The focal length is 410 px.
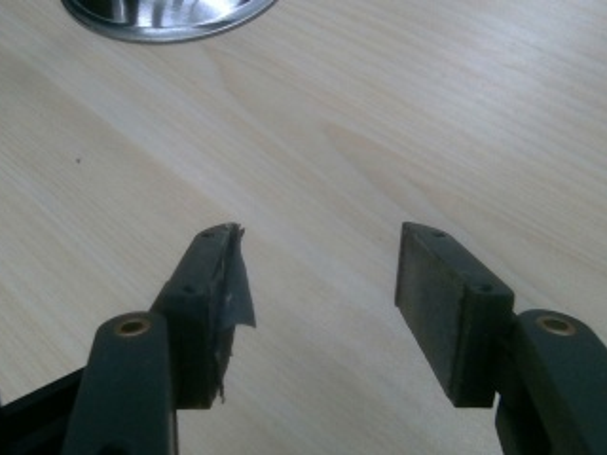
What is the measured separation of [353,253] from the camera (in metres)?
0.172

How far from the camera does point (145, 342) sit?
0.062 metres

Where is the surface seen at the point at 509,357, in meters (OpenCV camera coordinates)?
(0.034, 0.022, 0.070)

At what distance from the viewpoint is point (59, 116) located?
0.200m

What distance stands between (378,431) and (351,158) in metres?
0.113

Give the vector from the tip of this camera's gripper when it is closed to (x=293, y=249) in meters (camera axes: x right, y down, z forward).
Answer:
(-0.007, 0.003, 0.059)

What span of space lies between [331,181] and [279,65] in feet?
0.248

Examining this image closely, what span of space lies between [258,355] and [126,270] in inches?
2.57

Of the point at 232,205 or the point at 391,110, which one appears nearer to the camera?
the point at 232,205

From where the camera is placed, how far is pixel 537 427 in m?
0.063

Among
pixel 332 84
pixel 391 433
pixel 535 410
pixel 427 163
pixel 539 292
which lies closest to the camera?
pixel 535 410

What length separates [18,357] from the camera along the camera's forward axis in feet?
0.493

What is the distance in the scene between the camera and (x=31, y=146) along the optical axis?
191 mm

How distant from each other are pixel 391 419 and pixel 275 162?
116mm

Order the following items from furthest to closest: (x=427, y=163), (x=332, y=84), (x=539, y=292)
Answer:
(x=332, y=84) → (x=427, y=163) → (x=539, y=292)

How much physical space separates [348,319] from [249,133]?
0.323 ft

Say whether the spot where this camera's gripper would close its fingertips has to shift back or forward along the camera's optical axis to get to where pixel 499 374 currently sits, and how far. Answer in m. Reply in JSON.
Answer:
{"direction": "back", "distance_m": 0.040}

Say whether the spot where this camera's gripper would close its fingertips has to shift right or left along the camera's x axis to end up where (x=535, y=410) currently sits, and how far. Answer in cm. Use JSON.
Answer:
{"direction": "right", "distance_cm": 3.2}

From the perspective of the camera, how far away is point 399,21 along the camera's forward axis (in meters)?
0.233

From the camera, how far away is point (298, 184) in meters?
0.186

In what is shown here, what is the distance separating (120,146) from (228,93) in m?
0.059

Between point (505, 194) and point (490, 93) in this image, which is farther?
point (490, 93)

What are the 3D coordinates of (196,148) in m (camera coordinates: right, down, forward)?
(-0.051, -0.037, 0.193)

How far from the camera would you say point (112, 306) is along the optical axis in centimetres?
16.0

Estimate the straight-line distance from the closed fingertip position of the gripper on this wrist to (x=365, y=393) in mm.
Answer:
67

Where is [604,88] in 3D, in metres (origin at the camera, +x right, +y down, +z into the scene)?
(0.151, -0.070, 0.213)

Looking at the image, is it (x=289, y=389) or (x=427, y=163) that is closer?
(x=289, y=389)
